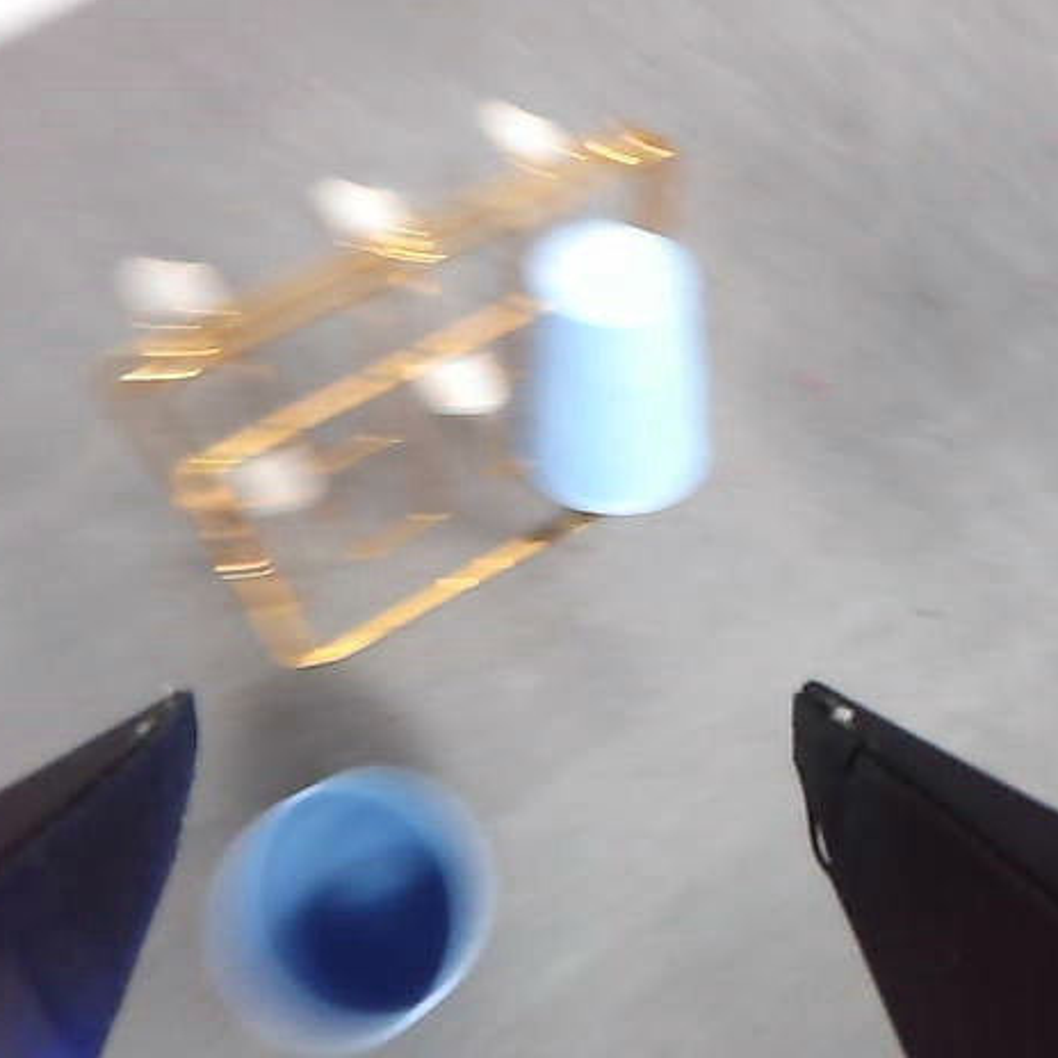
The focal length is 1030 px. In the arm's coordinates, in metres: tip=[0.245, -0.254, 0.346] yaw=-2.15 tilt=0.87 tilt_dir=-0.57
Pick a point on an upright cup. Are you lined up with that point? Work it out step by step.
Upright cup: pixel (354, 904)
Spot straight below the gripper: (516, 984)
Gap right in the picture ≈ -0.063 m
Gap up in the picture ≈ 0.025 m
Picture right, in the arm's axes = (cos(yaw), sin(yaw)) = (cos(-2.15), sin(-2.15)) = (-0.547, -0.837)
Picture up, in the arm's axes = (-sin(yaw), cos(yaw)) = (0.837, -0.547)
Move = gap right · picture right + gap up · picture up = -0.063 · (-0.547, -0.837) + 0.025 · (0.837, -0.547) = (0.055, 0.039) m
Target = tip + move = (0.245, -0.254) + (0.055, 0.039) = (0.300, -0.215) m
Length of the move = √(0.055² + 0.039²) = 0.067 m
Lined up (within 0.02 m)? 0.067 ≥ 0.02, so no
